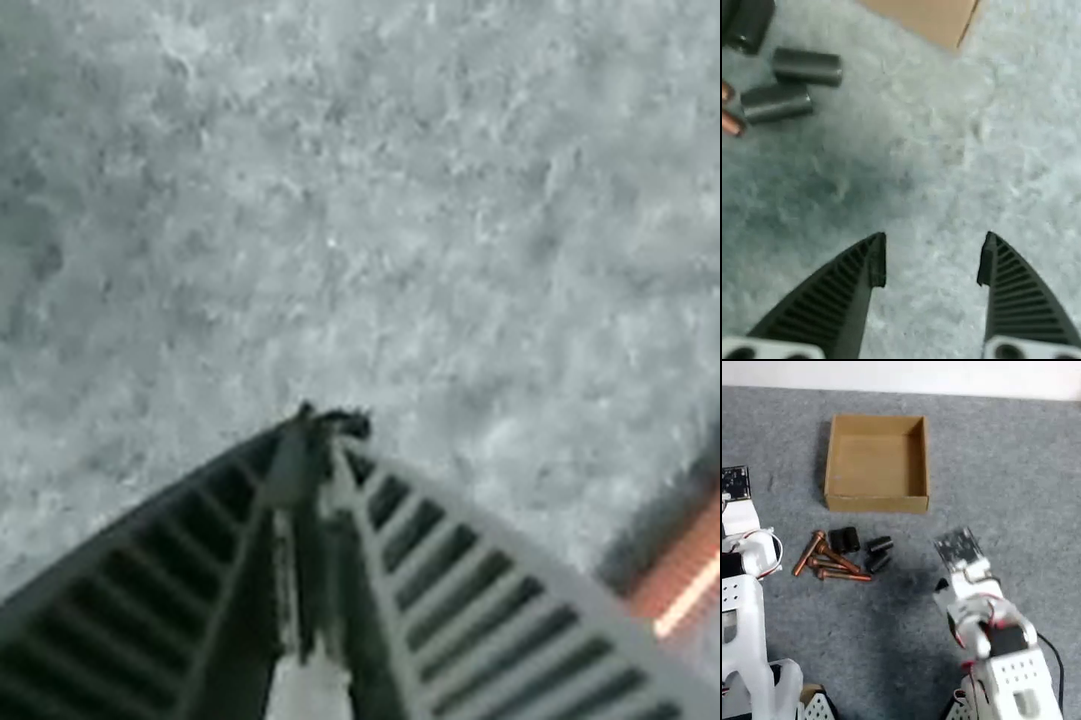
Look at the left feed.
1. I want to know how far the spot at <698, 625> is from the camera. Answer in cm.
19.4cm.
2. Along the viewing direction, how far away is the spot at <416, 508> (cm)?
11.8cm.
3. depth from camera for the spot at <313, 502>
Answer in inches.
4.9in.
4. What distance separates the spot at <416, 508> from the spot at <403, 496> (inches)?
0.2in.
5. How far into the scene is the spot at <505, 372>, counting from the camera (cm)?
19.9cm.
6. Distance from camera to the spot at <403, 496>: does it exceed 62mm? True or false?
True.
